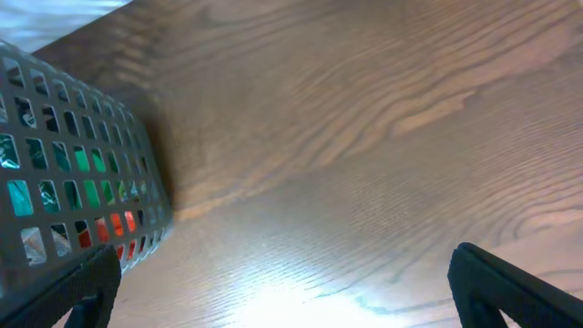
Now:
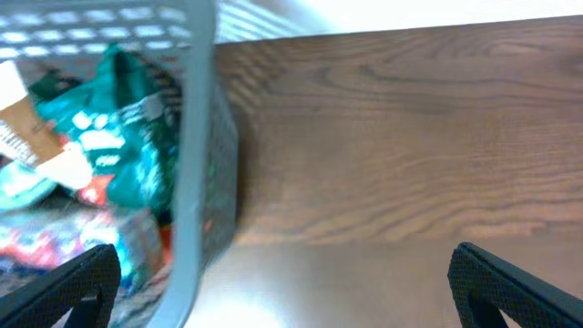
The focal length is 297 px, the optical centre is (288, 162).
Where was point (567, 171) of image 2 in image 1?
[487, 25]
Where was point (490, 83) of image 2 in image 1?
out of view
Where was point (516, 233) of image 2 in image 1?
[449, 111]
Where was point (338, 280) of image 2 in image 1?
[286, 221]
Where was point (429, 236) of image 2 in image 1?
[362, 146]
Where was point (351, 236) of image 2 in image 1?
[285, 174]
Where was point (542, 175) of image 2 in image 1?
[461, 39]
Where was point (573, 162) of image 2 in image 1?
[490, 12]
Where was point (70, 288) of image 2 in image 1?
on the gripper
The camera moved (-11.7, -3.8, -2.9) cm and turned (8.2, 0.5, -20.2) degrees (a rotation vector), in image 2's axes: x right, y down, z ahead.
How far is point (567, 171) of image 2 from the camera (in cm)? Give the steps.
Match in image 1: (487, 25)
Lens distortion: small
With the camera's turn undone = (487, 25) rotated by (-8.2, -0.5, 20.2) degrees = (502, 145)
Parallax in x = 502 − 567 = -65 px
Pixels from centre = 502 − 288 = 214 px
Depth = (focal length × move right − pixels from centre × move ahead) / parallax = (297 × (-11.7) − 214 × (-2.9)) / (-65) = (-3474.9 − (-620.6)) / (-65) = -2854.3 / (-65) = 43.9 cm
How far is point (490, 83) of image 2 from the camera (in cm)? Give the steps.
Match in image 1: out of view, so can't triangulate
Estimated depth ≈ 47.1 cm
